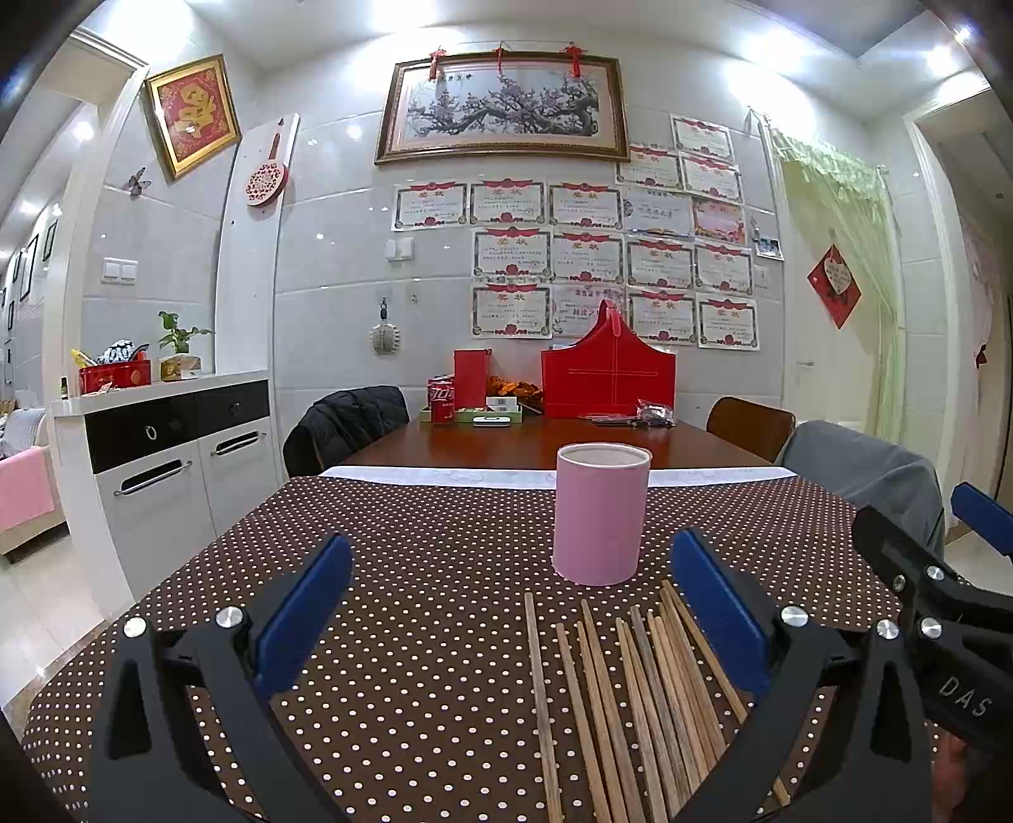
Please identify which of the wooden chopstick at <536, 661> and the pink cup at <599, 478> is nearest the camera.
The closer one is the wooden chopstick.
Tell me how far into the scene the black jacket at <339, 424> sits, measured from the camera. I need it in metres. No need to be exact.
0.84 m or so.
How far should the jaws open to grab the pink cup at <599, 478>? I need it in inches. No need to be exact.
Just about 3 in.
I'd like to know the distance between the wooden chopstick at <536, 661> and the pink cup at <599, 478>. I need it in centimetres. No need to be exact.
Estimated: 14 cm.
